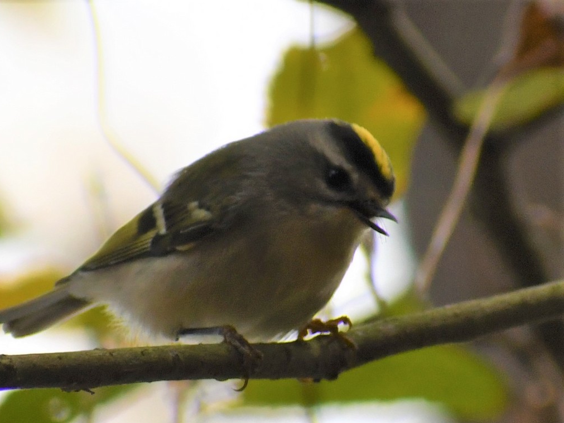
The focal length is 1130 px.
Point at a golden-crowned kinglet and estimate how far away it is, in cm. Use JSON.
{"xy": [235, 240], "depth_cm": 23.9}
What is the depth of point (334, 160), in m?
0.24
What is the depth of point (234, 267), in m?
0.23
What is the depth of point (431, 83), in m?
0.23
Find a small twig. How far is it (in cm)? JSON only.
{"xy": [459, 187], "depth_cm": 23.1}
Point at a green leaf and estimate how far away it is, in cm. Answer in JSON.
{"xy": [401, 382], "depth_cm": 21.2}
